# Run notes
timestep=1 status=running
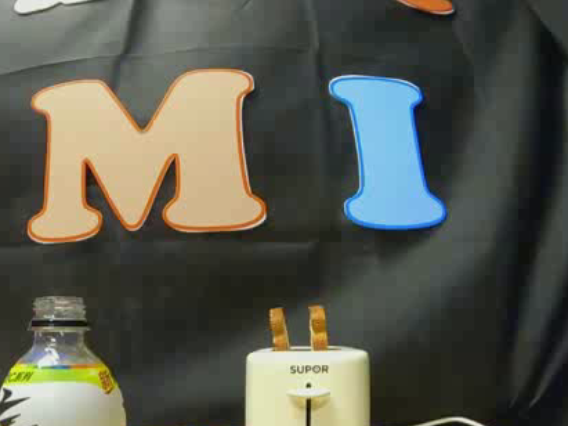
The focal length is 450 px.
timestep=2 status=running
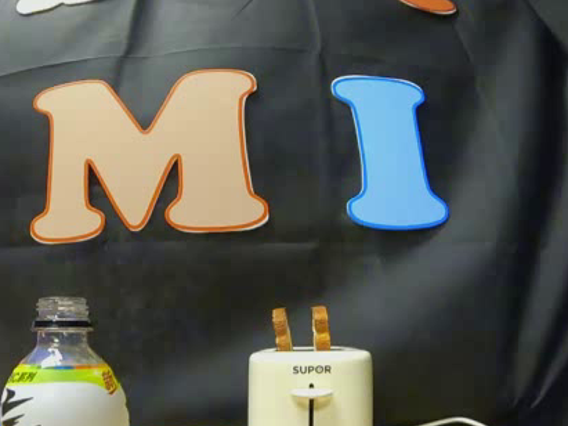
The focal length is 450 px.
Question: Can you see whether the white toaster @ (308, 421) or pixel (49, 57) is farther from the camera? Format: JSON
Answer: {"estimate": "pixel (49, 57)"}

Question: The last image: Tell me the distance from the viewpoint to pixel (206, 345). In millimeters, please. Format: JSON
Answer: {"estimate_mm": 601}

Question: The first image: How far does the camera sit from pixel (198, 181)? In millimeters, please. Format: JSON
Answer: {"estimate_mm": 642}

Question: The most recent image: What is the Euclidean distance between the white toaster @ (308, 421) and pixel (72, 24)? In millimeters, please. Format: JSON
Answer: {"estimate_mm": 871}

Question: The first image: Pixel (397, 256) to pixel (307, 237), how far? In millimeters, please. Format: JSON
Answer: {"estimate_mm": 136}

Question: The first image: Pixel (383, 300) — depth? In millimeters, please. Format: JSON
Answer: {"estimate_mm": 613}

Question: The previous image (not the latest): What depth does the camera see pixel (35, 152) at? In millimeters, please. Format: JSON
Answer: {"estimate_mm": 648}

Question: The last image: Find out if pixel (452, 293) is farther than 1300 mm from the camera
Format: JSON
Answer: {"estimate": false}

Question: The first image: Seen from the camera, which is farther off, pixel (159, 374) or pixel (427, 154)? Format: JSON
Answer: {"estimate": "pixel (427, 154)"}

